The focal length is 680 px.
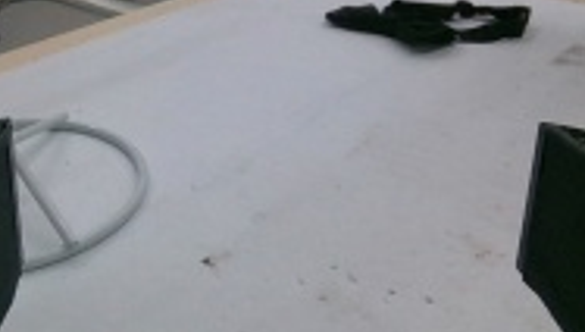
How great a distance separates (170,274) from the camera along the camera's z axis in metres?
0.276

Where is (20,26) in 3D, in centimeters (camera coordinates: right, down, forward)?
(-97.7, -49.8, 230.9)

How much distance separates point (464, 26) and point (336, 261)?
332 mm

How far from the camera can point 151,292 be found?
26.5 centimetres

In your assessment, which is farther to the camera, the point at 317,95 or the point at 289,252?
the point at 317,95

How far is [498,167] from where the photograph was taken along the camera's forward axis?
368 millimetres

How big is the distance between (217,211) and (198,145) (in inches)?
2.49

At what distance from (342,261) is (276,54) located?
234 millimetres

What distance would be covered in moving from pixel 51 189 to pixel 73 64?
16.0 centimetres

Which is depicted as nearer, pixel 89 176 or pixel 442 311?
pixel 442 311

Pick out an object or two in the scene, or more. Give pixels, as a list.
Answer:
- black bow tie (423, 17)

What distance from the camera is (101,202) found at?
318 millimetres

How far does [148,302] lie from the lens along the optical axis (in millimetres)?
261

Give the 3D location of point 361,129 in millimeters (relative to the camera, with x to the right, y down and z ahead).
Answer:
(38, -21, 397)

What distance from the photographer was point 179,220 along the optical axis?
0.309 meters

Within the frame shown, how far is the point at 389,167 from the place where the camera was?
36.1 cm

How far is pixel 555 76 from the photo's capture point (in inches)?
18.83

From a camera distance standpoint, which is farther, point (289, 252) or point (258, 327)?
point (289, 252)
